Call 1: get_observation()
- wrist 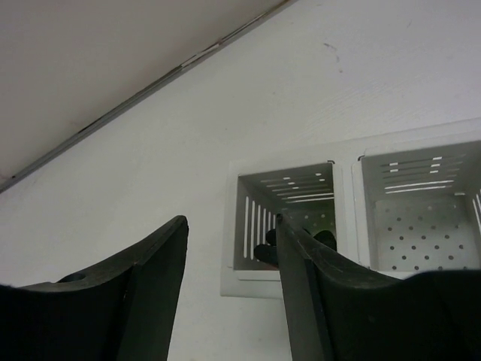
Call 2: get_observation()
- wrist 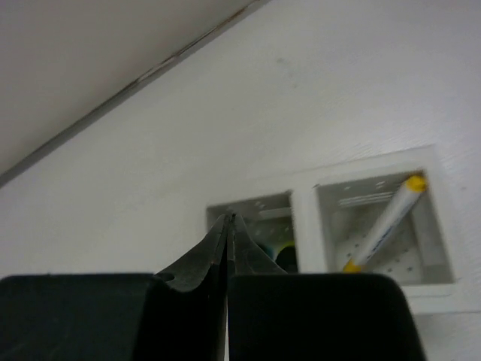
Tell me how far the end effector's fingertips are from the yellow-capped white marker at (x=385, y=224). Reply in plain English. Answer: I'd put it at 143 mm.
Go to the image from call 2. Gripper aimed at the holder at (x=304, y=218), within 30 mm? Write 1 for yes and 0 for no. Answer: 0
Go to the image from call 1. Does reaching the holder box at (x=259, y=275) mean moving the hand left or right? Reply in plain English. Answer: My answer: right.
